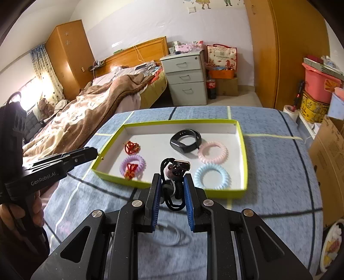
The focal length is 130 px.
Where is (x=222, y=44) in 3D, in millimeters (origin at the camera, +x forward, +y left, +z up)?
(1148, -605, 1183)

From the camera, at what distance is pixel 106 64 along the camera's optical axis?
1.70 m

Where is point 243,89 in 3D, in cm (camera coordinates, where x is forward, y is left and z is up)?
(143.7, -95.4, 72.4)

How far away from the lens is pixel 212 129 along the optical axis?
26.6 centimetres

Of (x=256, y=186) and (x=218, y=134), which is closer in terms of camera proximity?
(x=256, y=186)

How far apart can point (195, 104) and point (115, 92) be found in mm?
889

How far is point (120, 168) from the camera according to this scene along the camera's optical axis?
25.1 cm

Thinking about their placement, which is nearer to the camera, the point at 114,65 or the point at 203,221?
the point at 203,221

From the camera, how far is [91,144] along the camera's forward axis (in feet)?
1.19

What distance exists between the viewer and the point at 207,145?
0.24m

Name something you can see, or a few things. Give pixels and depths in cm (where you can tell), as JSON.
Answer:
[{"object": "white cable", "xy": [172, 235]}, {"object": "window", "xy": [28, 95]}, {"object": "shallow lime-green cardboard tray", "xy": [241, 137], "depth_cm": 20.1}, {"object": "bed", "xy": [103, 101]}]

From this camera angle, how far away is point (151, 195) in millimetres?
82

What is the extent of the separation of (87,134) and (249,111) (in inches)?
27.62

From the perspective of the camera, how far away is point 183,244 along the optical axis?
13.5 cm

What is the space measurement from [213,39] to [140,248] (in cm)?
179.5

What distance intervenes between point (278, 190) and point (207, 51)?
153.5 centimetres

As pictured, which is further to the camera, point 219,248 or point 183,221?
point 183,221

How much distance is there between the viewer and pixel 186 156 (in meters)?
0.24
